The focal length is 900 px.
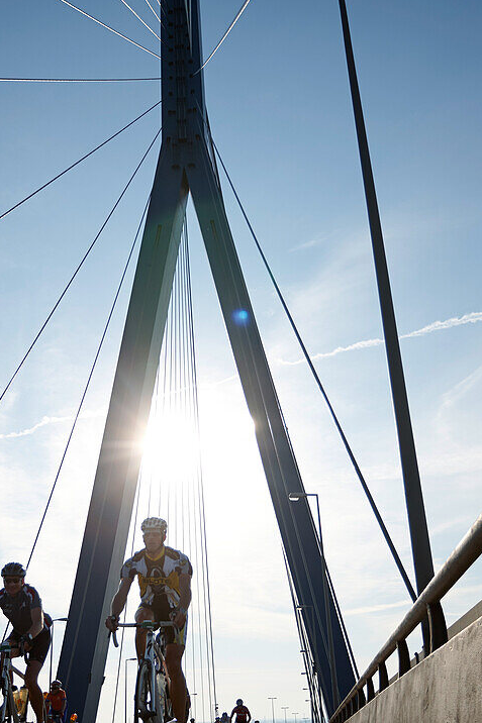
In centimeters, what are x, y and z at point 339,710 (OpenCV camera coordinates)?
(164, 585, 1502)

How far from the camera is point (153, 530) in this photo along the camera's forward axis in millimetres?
6907

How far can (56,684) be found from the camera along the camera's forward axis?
571 inches

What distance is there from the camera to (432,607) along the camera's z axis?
5.20 m

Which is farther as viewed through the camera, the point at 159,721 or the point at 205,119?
the point at 205,119

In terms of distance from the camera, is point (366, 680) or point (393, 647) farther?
point (366, 680)

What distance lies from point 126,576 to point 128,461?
10675 mm

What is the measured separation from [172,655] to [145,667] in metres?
0.45

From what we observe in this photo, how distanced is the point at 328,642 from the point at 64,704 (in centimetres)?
855

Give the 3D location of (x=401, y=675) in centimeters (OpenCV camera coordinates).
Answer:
(116, 226, 648)

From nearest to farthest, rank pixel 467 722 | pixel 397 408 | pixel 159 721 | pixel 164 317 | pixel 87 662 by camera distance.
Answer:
pixel 467 722 < pixel 159 721 < pixel 397 408 < pixel 87 662 < pixel 164 317

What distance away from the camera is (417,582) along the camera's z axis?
319 inches

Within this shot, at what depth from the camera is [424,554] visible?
26.0 feet

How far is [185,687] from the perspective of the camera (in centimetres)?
702

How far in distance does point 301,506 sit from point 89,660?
580cm

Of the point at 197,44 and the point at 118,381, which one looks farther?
the point at 197,44

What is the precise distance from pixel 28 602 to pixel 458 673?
4541 millimetres

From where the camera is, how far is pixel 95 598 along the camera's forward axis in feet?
53.6

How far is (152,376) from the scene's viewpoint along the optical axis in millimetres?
18504

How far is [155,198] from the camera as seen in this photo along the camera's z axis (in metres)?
19.4

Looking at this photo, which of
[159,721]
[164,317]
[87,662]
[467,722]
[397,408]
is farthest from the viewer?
[164,317]

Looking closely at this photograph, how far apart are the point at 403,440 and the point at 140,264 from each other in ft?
37.3

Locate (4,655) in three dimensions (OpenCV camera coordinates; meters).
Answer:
(-1.95, 2.43, 7.31)
